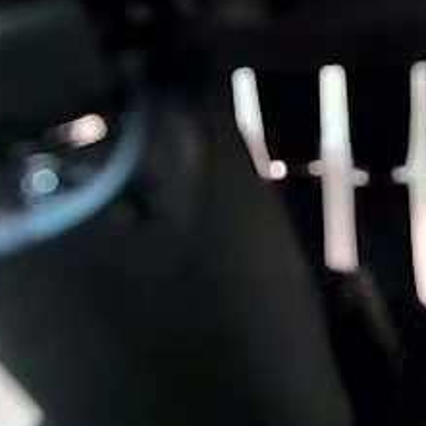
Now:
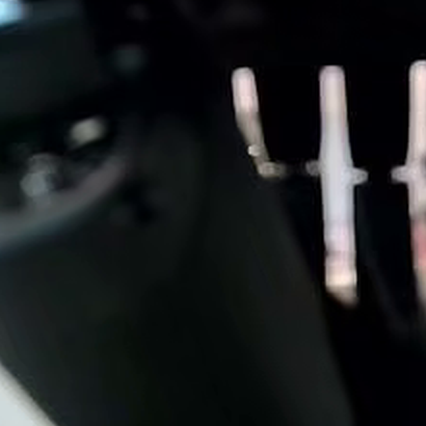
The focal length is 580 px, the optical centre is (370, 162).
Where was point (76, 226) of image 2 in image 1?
on the gripper
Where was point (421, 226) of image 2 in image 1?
out of view
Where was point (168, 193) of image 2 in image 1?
on the gripper
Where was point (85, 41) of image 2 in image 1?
on the gripper
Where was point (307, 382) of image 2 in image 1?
on the gripper
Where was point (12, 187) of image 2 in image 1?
on the gripper
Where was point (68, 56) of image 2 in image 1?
on the gripper
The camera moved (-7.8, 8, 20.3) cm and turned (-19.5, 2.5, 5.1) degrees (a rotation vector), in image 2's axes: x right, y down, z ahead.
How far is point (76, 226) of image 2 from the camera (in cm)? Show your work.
Same point in image 1: it moves with the camera, so can't triangulate
Depth by eye ≈ 5.6 cm
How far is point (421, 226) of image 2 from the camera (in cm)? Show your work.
Same point in image 1: out of view, so can't triangulate
Depth by eye ≈ 12.2 cm
